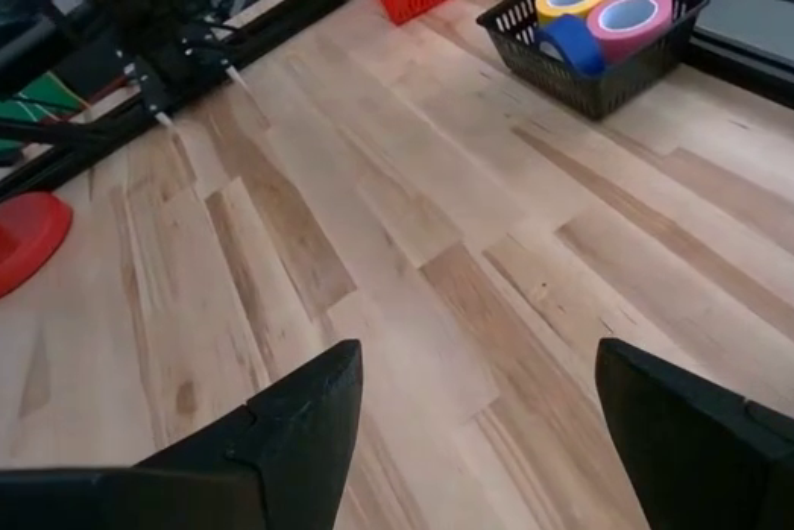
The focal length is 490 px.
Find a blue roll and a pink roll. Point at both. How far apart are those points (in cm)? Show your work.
Blue roll: pixel (568, 43), depth: about 36.3 cm
Pink roll: pixel (624, 22), depth: about 37.7 cm
Gap in the image plane: about 5.3 cm
Depth gap = 37.7 - 36.3 = 1.4 cm
Total distance = sqrt(gap in the image plane^2 + depth gap^2) = sqrt(5.3^2 + 1.4^2) = 5.5 cm
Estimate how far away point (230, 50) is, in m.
0.65
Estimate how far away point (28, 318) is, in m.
0.49
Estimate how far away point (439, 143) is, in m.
0.44
